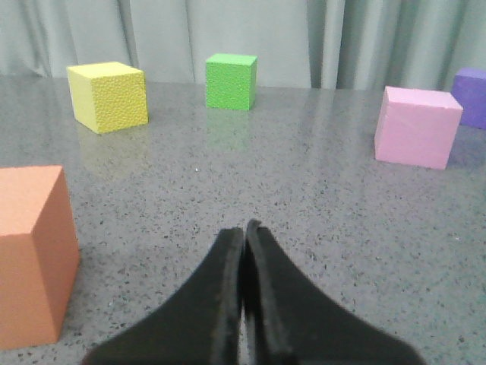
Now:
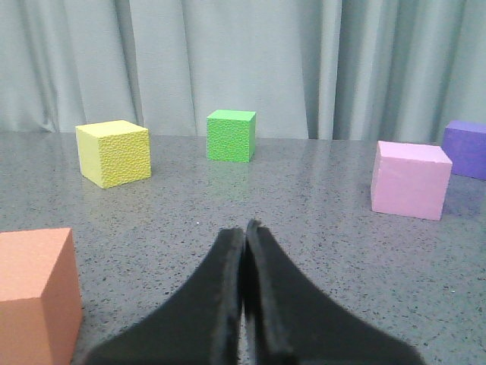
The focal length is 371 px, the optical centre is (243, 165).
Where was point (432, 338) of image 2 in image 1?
[435, 284]
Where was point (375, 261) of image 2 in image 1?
[378, 208]
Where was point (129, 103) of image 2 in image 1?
[123, 46]
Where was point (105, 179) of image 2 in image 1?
[99, 123]
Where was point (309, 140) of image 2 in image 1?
[312, 89]
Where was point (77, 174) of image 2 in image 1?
[70, 119]
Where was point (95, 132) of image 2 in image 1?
[87, 73]
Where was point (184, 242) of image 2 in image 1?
[183, 188]
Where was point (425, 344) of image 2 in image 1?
[428, 290]
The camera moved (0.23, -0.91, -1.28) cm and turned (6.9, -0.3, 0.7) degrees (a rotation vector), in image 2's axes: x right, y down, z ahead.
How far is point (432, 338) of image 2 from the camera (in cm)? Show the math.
Same point in image 1: (435, 284)
Lens distortion: small
Corrected for the turn = (435, 284) rotated by (-6.9, 0.3, -0.7) degrees = (448, 333)
Disparity in x = 448 - 432 = 16 px
Pixels from centre = 448 - 243 = 205 px
Depth = (focal length · move right - pixels from centre · move ahead) / disparity = (371 · 0.23 - 205 · (-1.28)) / 16 = (85.33 - (-262.4)) / 16 = 347.73 / 16 = 21.7 cm
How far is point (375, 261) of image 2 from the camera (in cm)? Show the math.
Same point in image 1: (378, 208)
Lens distortion: small
Corrected for the turn = (378, 208) rotated by (-6.9, 0.3, -0.7) degrees = (384, 253)
Disparity in x = 384 - 375 = 9 px, too small to triangulate
Depth ≈ 29.4 cm
